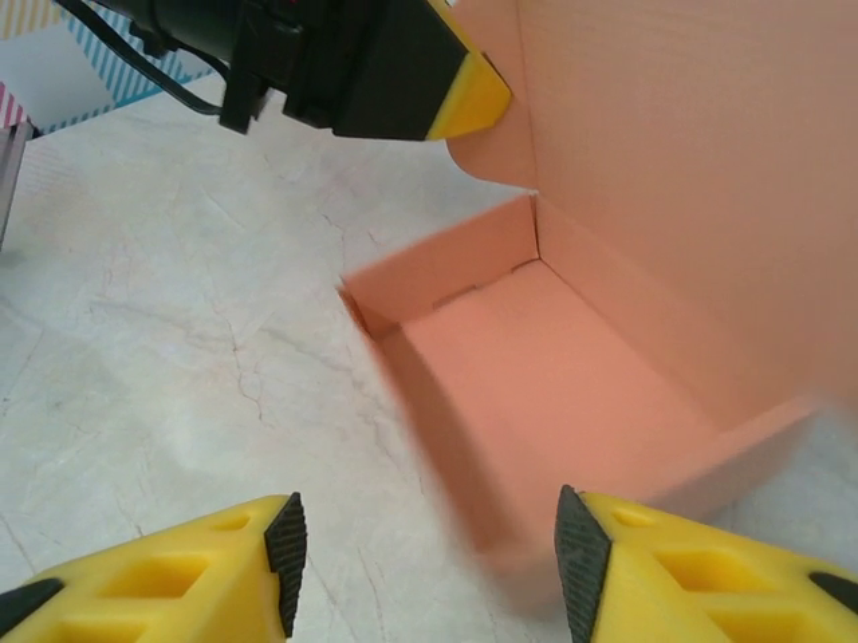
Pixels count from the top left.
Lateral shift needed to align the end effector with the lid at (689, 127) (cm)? right: 7.3 cm
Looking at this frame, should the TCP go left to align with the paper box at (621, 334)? no
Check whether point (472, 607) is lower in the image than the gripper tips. yes
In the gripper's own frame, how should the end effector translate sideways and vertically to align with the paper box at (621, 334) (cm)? right: 8.5 cm, down: 3.4 cm
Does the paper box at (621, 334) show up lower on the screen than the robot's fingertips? no
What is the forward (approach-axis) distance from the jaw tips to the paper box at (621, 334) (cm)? 13.7 cm
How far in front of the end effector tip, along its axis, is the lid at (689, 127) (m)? 0.089 m
